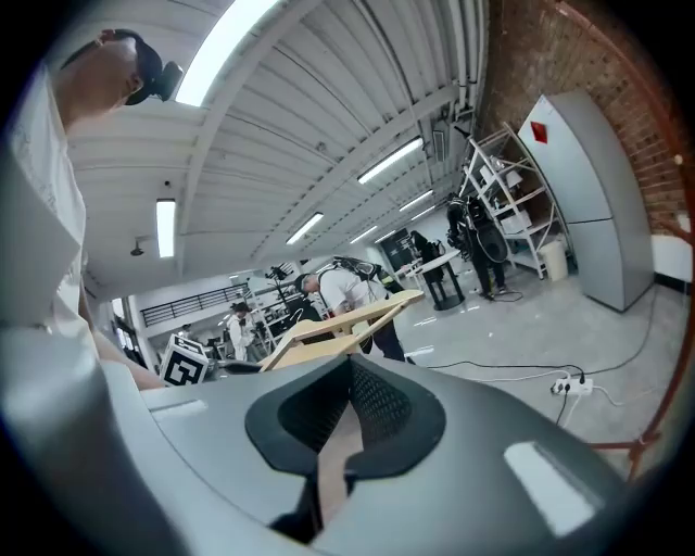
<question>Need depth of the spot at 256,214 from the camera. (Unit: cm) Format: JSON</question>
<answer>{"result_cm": 266.1}</answer>
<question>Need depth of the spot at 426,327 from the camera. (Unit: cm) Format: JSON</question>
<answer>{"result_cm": 217.0}</answer>
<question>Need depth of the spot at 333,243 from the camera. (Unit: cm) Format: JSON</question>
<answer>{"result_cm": 474.7}</answer>
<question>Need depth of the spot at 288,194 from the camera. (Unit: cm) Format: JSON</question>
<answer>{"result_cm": 263.9}</answer>
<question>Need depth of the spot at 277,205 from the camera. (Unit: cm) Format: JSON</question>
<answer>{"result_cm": 276.7}</answer>
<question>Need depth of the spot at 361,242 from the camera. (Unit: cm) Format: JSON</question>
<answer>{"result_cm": 505.6}</answer>
